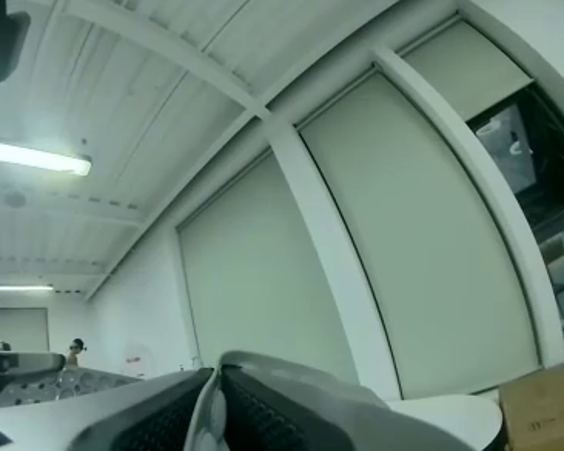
Q1. If I'm looking through this camera, how far away is the spot at pixel (145, 123)? Round it. Spell it out.
A1. Five feet

Q2. What is the distance between the camera and the spot at pixel (36, 283)? Round it. Spell it out.
A2. Seven feet

Q3. Looking at this photo, what's the depth of the spot at pixel (54, 122)? Round it. Spell it out.
A3. Four feet

Q4. The spot at pixel (345, 296) or the spot at pixel (349, 46), farther from camera?
A4. The spot at pixel (349, 46)

